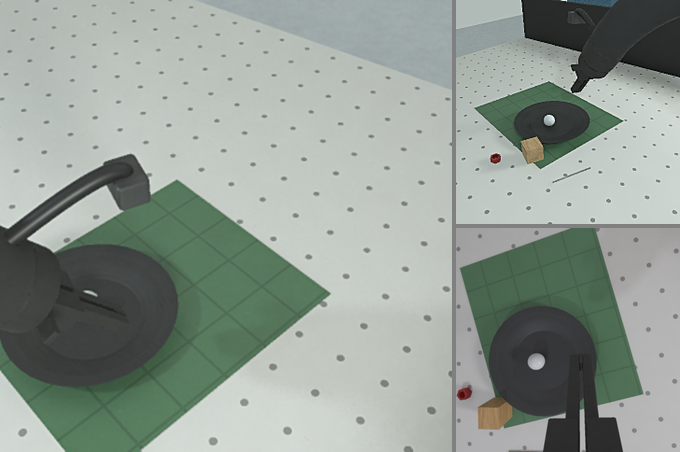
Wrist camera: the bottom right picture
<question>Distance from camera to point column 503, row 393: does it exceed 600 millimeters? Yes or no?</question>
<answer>no</answer>
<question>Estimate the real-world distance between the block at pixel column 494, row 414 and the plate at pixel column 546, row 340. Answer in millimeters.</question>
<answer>around 142 millimeters</answer>
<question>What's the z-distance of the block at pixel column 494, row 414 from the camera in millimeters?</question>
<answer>around 219 millimeters</answer>
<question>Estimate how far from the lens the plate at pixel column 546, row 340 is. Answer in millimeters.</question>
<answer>around 236 millimeters</answer>
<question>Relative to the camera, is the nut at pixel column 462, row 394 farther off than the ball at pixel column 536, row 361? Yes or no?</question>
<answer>yes</answer>
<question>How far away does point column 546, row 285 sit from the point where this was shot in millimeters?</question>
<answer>around 239 millimeters</answer>
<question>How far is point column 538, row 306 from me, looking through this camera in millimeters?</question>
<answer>around 223 millimeters</answer>
